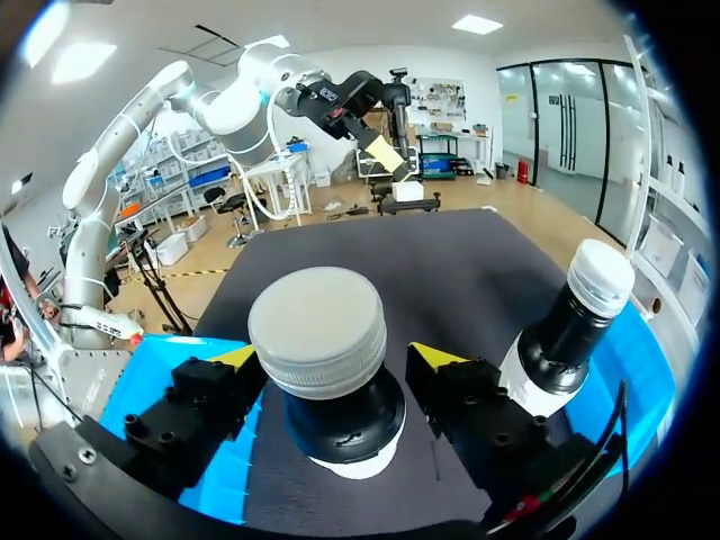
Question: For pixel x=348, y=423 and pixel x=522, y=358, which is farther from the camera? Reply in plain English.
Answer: That would be pixel x=522, y=358.

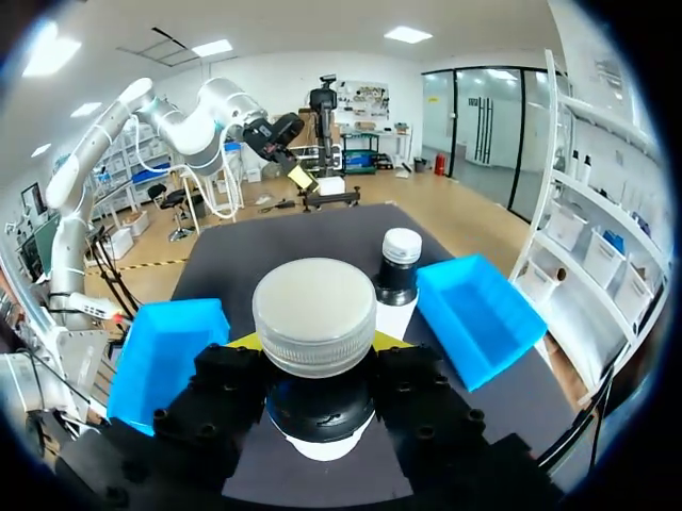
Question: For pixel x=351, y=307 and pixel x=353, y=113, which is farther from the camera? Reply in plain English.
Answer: That would be pixel x=353, y=113.

